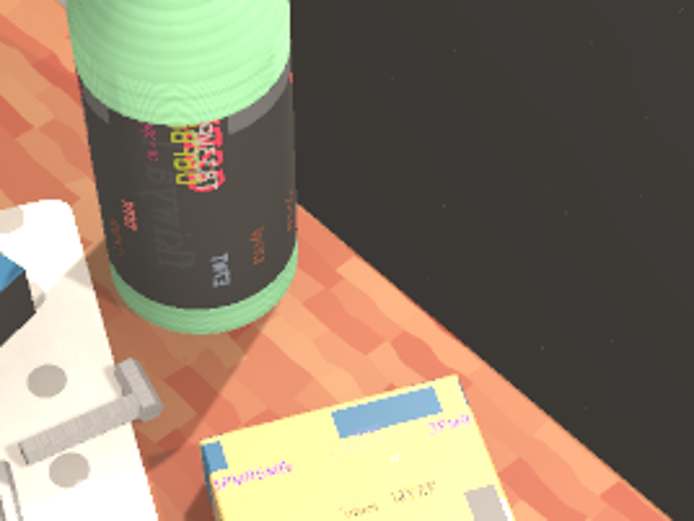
depth from camera for the spot at pixel (167, 63)
[cm]
That's 53.7 cm.
The hex key near (99, 418) is how far from the camera (cm)?
It's roughly 61.1 cm from the lens.
Which has more distance from the camera: the spot at pixel (317, 53) or the spot at pixel (410, 397)?
The spot at pixel (317, 53) sits farther back.
Which object, the spot at pixel (40, 436) or the spot at pixel (444, 309), has more distance to the camera?
The spot at pixel (444, 309) is the more distant one.
Taking depth into account, what's the distance between the spot at pixel (40, 436) and the hex key near (99, 418) (cm)?
2.0 cm or so.
Is the spot at pixel (120, 133) in excess of 40 cm from the lens? True or false?
True.
